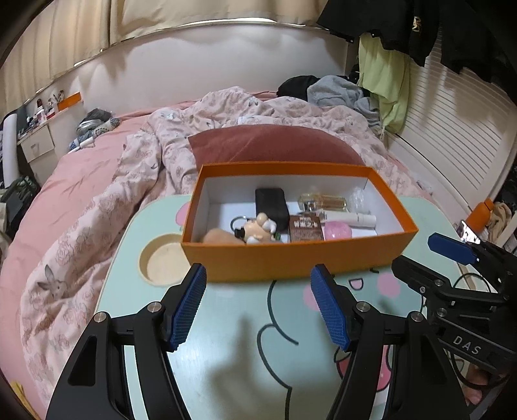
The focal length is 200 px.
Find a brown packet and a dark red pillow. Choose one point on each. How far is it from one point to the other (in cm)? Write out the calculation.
Brown packet: at (305, 227), depth ≈ 22.9 cm
Dark red pillow: at (275, 144), depth ≈ 30.8 cm
Difference in the image plane ≈ 13.3 cm
Depth difference = 30.8 - 22.9 = 7.9 cm
Distance = sqrt(difference in the image plane^2 + depth difference^2) = sqrt(13.3^2 + 7.9^2) = 15.5 cm
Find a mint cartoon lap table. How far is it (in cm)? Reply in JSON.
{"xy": [226, 355], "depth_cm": 14.6}
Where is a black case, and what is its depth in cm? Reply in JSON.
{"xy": [271, 204], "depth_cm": 24.6}
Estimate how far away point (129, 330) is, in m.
0.060
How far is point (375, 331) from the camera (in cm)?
5.6
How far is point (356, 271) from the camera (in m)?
0.209
